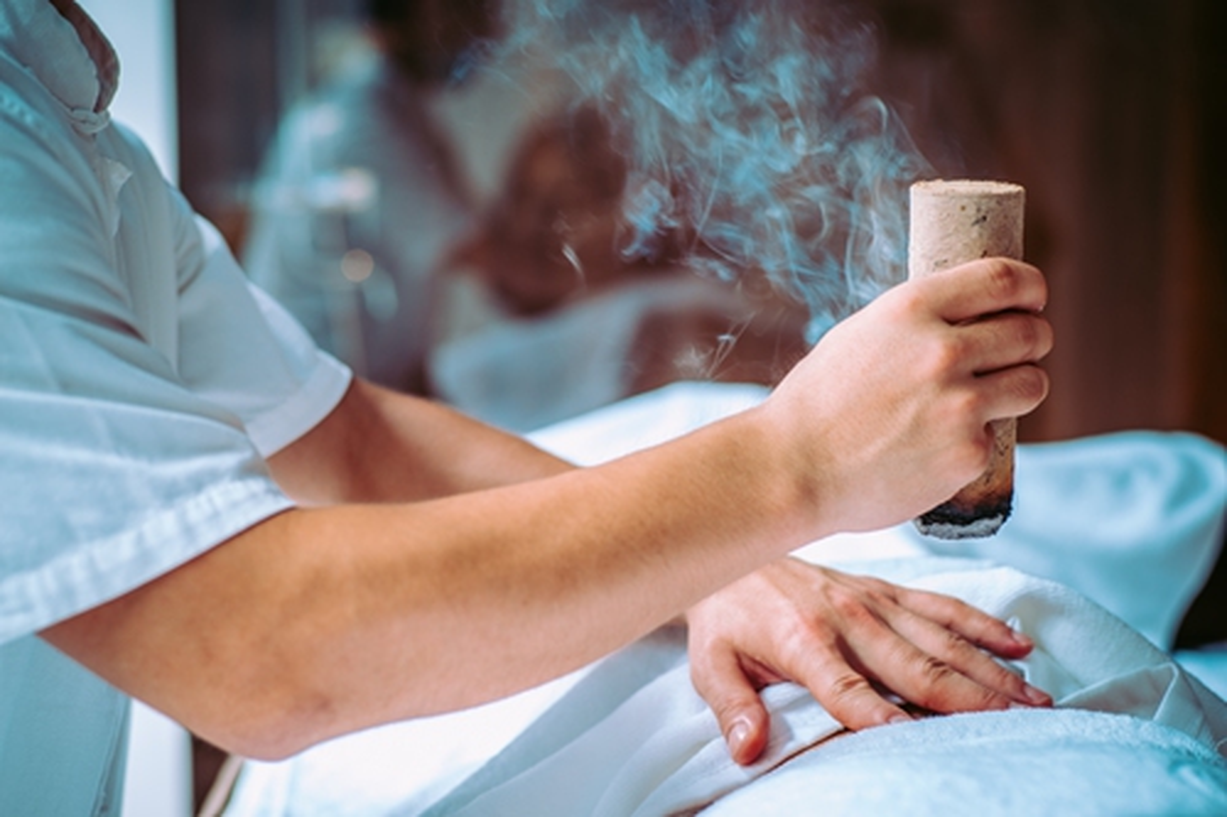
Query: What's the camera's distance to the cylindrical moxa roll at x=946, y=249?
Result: 71.7 cm
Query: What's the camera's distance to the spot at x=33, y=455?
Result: 62.3 cm
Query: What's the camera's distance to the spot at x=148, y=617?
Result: 62.8 cm
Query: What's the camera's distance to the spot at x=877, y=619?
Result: 82.2 cm
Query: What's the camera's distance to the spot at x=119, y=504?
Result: 62.9 cm
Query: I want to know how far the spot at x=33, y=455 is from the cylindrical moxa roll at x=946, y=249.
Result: 34.0 cm
